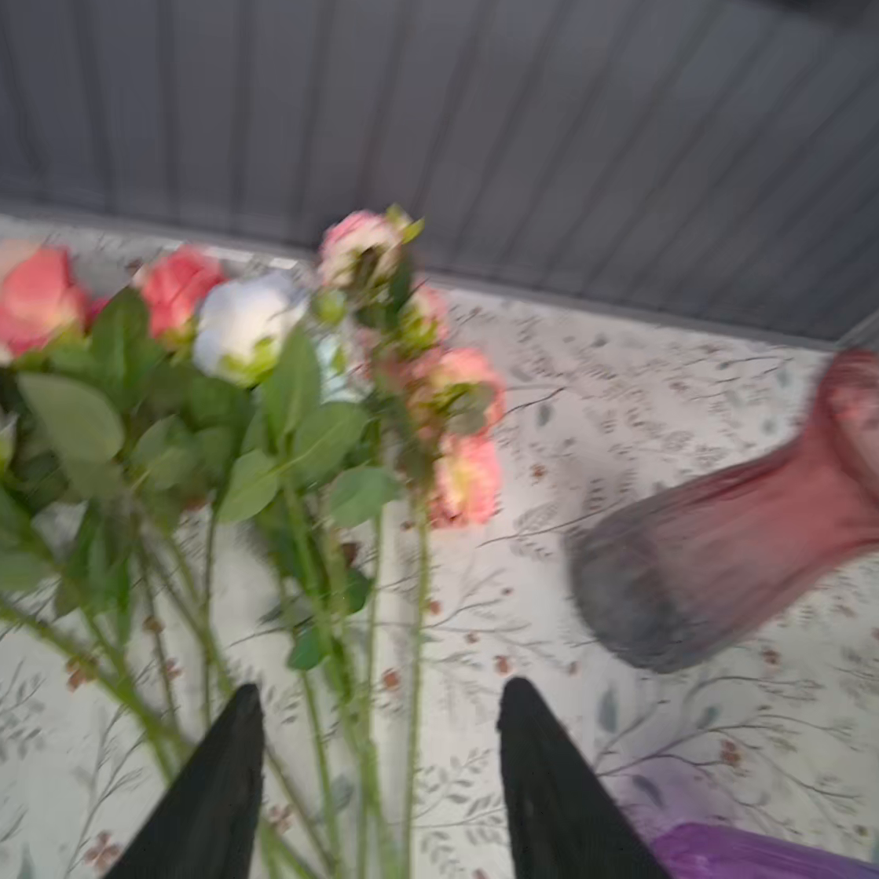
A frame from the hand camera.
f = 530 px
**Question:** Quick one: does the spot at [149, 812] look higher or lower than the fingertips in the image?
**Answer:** lower

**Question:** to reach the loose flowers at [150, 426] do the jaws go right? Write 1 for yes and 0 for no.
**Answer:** 0

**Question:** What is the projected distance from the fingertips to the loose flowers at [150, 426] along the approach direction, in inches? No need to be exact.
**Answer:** 9 in

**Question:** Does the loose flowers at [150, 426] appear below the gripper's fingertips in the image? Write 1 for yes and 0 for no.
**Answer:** 0

